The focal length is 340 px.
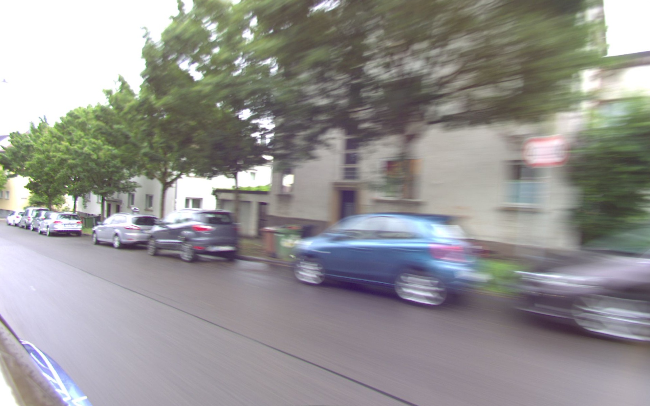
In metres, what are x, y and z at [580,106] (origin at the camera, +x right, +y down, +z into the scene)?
(5.24, -1.86, 6.79)

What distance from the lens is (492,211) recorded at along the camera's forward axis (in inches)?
412

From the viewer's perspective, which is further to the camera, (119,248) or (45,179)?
(45,179)

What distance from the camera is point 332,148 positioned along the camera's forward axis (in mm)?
14652

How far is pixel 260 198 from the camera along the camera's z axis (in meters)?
18.0

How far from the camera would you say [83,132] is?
2529 cm

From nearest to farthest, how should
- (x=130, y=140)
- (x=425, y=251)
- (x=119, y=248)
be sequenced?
1. (x=425, y=251)
2. (x=119, y=248)
3. (x=130, y=140)

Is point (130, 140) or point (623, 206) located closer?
point (623, 206)

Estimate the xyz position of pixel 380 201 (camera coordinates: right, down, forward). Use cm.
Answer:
(232, 0, 1308)

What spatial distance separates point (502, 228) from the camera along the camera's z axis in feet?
33.9

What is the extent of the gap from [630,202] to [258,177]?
89.0ft

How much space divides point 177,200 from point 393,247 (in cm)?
2251

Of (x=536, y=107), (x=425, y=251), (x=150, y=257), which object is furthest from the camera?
(x=150, y=257)

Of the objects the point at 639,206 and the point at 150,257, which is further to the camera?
the point at 150,257

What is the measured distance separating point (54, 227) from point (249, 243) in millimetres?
14200

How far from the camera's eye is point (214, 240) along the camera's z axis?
1035 centimetres

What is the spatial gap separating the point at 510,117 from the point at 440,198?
4.51 metres

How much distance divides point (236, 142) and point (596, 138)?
11750mm

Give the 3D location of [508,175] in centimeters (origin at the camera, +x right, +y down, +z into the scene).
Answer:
(573, -78, 1029)

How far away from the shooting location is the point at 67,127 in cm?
2310

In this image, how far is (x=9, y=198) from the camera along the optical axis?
157 feet

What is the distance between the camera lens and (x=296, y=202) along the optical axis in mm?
16132

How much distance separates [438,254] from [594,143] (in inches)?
277
